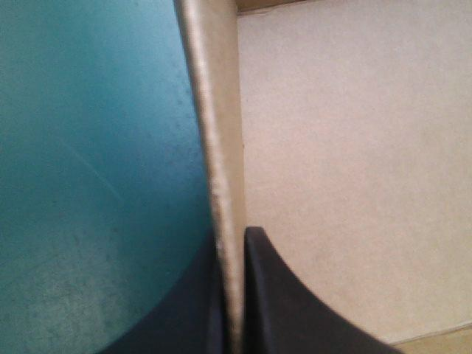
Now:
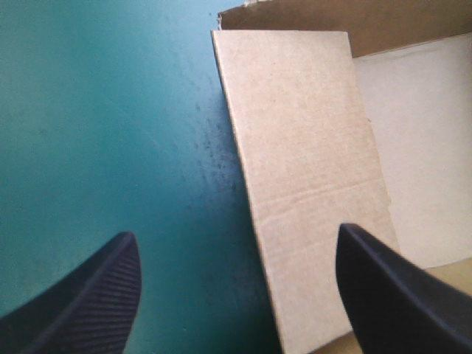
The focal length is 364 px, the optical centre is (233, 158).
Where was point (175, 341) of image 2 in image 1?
out of view
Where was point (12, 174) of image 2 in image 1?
out of view
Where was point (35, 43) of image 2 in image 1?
out of view
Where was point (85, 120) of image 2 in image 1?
out of view
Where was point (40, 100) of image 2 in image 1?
out of view
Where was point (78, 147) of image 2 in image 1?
out of view
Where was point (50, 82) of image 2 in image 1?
out of view
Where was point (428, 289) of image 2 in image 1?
on the gripper
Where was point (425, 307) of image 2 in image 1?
on the gripper
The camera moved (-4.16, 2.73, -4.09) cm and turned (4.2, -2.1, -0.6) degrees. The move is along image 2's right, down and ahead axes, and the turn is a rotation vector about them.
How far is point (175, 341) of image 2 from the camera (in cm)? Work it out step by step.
In image 1: out of view, so can't triangulate
Depth ≈ 29.3 cm
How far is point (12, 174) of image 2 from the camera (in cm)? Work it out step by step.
In image 1: out of view, so can't triangulate
Depth ≈ 30.8 cm
